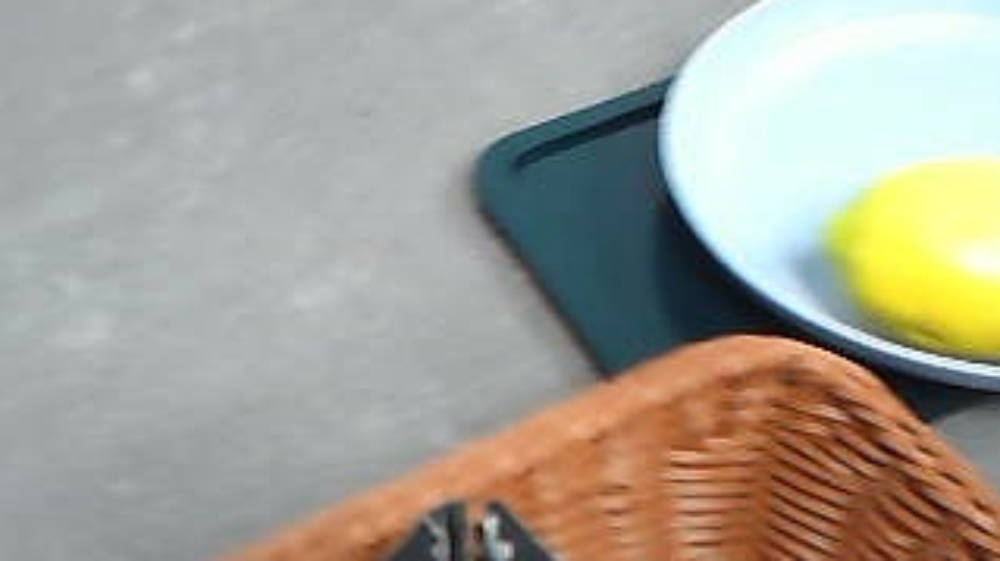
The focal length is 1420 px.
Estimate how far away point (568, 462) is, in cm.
34.5
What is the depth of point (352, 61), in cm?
55.6
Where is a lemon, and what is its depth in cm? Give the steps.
Position in the image: (992, 261)
Endpoints: (974, 158), (974, 355)
Size in pixels = 355 - 158 = 197 px
Physical size ≈ 5.7 cm
Distance from the camera = focal length * physical size / size in pixels = 1420 * 5.7 / 197 = 41.1 cm
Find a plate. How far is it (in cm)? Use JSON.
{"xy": [866, 73], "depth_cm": 52.8}
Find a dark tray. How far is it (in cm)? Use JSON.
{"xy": [575, 192], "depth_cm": 49.4}
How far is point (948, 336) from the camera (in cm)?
39.9
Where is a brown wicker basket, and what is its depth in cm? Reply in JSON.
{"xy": [810, 559], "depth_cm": 36.1}
